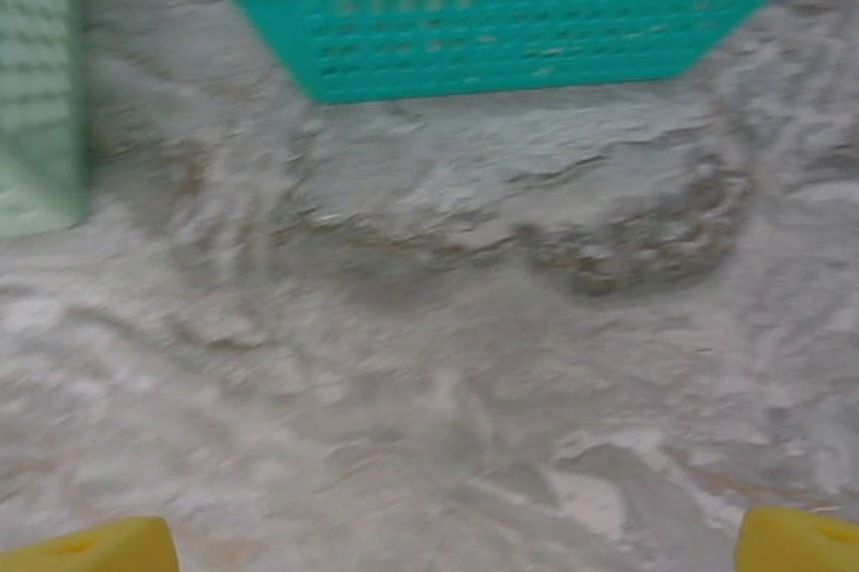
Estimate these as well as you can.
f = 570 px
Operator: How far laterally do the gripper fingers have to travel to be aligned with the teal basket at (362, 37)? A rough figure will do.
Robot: It's 3 cm to the left.
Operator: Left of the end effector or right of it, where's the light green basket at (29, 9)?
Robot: Hmm, left.
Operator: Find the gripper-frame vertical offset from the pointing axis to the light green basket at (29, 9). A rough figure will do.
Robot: Shift 9 cm up.
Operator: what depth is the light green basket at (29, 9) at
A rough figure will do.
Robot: It's roughly 22 cm from the lens.
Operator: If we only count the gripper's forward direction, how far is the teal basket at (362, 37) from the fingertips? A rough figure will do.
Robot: I'd say 17 cm.
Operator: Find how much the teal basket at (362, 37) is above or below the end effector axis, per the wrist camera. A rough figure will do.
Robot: You need 8 cm up.
